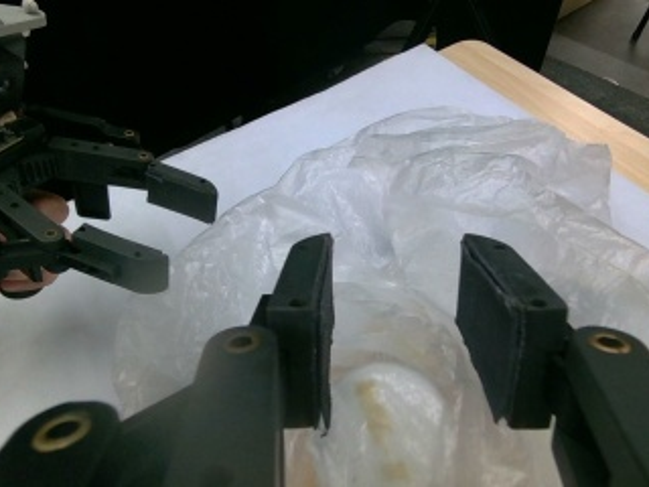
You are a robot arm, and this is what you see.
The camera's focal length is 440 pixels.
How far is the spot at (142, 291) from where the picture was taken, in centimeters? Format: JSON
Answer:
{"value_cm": 21.2}
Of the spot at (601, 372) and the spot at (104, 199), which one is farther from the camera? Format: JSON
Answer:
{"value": "spot at (104, 199)"}
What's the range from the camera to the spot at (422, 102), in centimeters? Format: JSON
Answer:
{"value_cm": 41.3}
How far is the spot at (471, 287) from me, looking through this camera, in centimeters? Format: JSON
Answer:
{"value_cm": 9.3}
